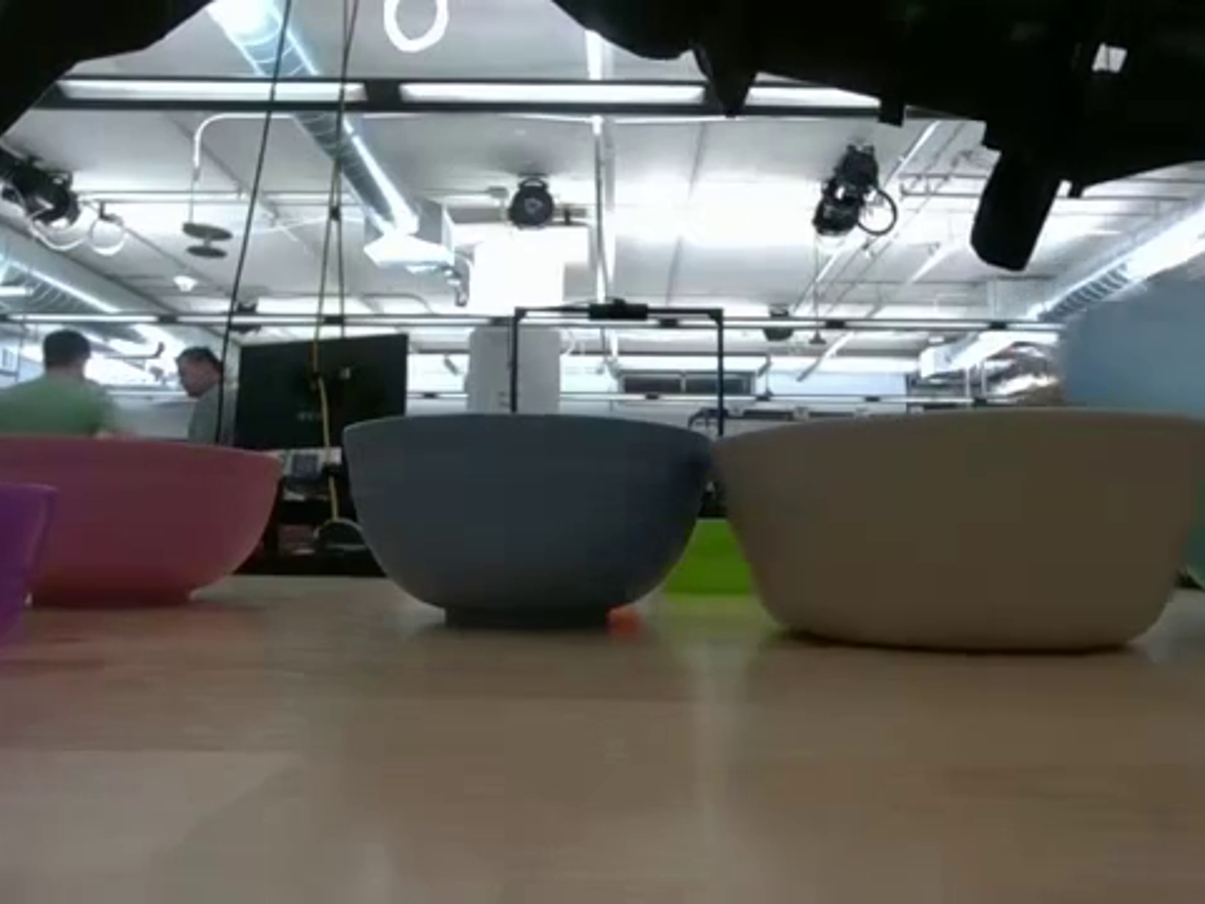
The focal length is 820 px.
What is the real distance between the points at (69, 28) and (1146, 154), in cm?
45.2
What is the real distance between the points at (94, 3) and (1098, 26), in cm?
41.2
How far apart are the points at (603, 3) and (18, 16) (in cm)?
25.3
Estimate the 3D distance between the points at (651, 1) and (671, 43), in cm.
3.1
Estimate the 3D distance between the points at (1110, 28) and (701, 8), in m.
0.156
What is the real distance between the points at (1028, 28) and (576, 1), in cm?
18.3
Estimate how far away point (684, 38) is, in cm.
35.7
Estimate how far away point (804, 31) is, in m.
0.310
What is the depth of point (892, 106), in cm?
31.9
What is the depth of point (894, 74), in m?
0.305
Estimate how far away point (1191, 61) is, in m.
0.253
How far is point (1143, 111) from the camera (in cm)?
29.3
